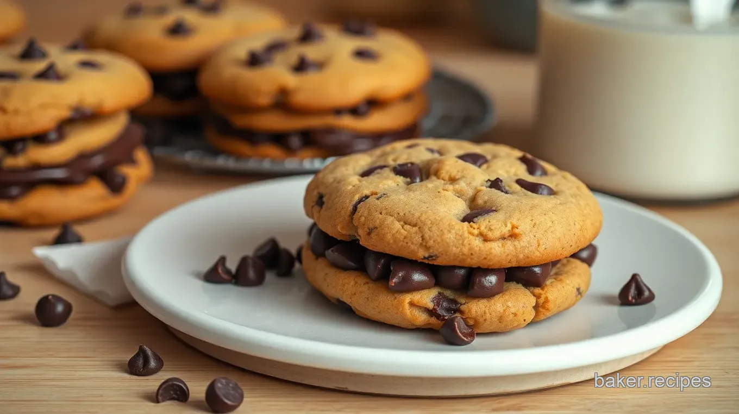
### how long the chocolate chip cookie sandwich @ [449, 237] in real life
~0.08 m

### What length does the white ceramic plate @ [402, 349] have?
~0.17 m

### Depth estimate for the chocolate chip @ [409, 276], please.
~0.40 m

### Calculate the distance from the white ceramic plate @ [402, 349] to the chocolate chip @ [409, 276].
~0.02 m

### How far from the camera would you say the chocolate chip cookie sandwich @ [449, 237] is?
~0.39 m

